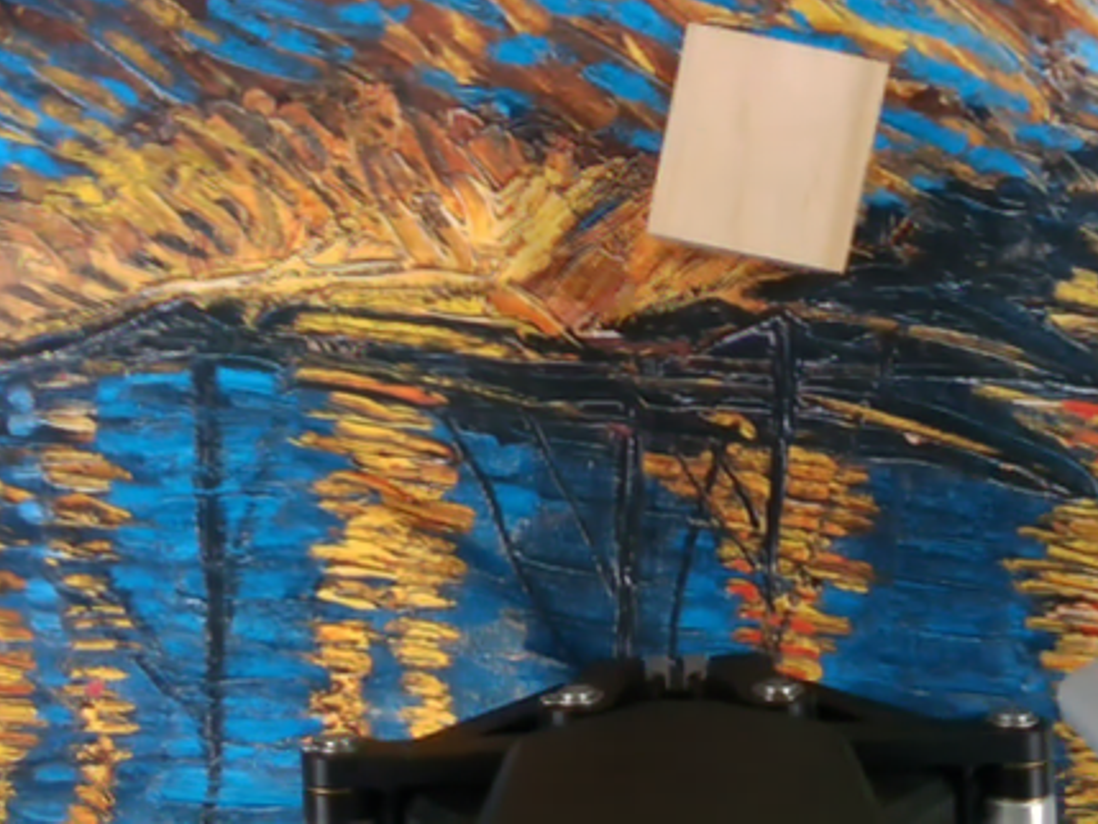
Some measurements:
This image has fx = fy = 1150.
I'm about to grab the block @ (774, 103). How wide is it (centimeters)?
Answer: 6.0 centimeters
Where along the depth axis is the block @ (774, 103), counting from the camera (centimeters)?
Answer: 33.7 centimeters
